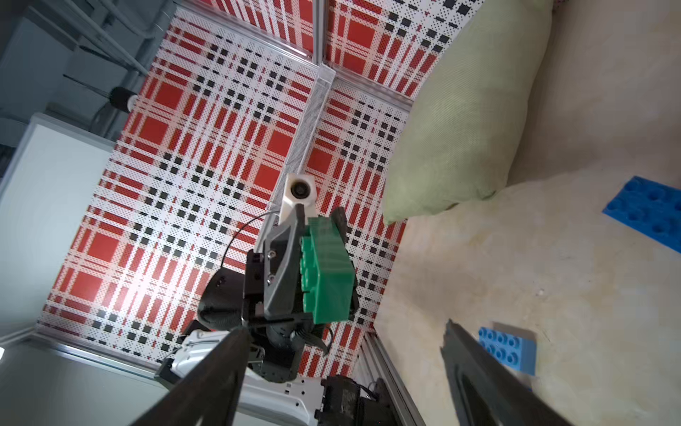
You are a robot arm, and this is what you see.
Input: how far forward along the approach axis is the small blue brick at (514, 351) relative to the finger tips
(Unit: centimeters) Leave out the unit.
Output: 11.3
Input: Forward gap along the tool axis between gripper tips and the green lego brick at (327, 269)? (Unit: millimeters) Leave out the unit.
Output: 44
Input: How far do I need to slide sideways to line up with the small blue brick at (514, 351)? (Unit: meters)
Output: right 0.192
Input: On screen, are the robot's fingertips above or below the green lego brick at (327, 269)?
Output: below
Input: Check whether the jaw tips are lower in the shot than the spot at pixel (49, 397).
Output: no
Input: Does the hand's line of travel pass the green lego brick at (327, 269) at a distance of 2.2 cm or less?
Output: yes
